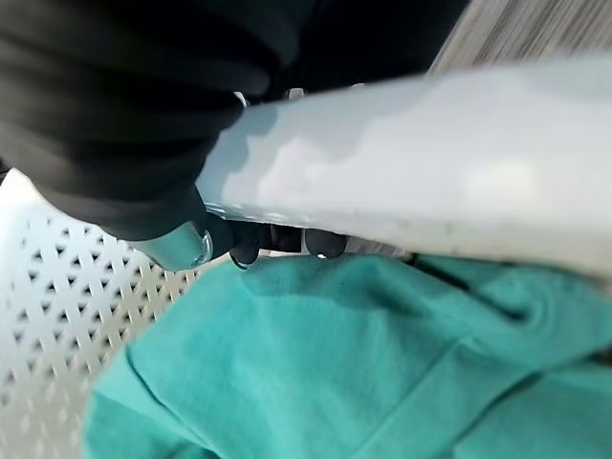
Query: Depth to the spot at (243, 186), please.
Result: 3.2 inches
Query: Between the spot at (456, 195) and the spot at (369, 411), what's the distance?
Result: 2.9 inches
Query: Which object has the greater depth, the spot at (568, 130) or the spot at (255, 262)?
Result: the spot at (255, 262)
Query: Say the depth of the spot at (221, 369).
Result: 4.2 inches
Query: Need the farther of the spot at (426, 34) and the spot at (369, 411) from the camera.
Result: the spot at (369, 411)
